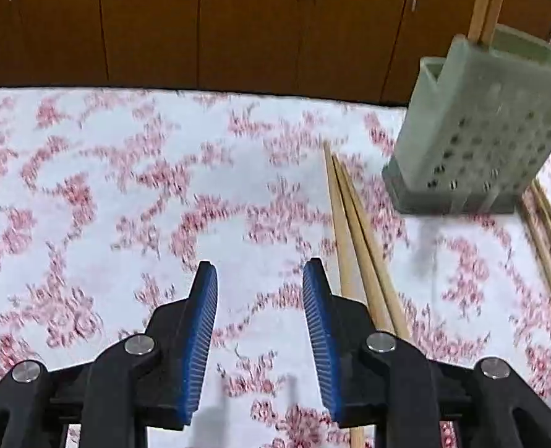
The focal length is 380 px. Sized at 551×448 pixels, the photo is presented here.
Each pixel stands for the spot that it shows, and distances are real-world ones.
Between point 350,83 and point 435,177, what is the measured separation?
1.315 m

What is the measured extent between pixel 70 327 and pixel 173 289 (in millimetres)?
67

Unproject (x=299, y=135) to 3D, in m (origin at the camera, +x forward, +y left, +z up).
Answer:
(0.331, -0.022, 0.078)

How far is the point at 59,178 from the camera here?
26.5 cm

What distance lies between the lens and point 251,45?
4.296 ft

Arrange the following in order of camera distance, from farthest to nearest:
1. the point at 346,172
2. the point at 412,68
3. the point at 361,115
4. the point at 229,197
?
the point at 412,68 → the point at 361,115 → the point at 346,172 → the point at 229,197

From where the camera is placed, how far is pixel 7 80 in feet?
4.281

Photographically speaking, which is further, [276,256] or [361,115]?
[361,115]

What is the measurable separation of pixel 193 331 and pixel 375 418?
0.046 meters

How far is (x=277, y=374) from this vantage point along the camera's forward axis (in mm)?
194

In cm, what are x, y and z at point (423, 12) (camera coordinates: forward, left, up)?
(121.0, -57.5, 78.1)

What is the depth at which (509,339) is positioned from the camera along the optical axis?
217 mm

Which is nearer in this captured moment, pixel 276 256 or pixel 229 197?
pixel 276 256

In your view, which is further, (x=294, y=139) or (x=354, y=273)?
(x=294, y=139)

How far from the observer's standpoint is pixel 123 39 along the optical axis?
48.89 inches

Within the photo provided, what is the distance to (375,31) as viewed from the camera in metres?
1.277

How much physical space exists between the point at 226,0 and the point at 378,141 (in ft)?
3.656

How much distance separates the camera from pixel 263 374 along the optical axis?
0.194 m

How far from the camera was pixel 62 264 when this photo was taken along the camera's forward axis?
0.217 meters

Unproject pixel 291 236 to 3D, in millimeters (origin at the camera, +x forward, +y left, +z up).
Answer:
(260, -11, -9)

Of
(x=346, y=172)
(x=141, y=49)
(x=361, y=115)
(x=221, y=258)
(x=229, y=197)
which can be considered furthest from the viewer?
(x=141, y=49)

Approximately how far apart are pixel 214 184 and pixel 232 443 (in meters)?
0.183

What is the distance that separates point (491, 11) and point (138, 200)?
25.8 centimetres
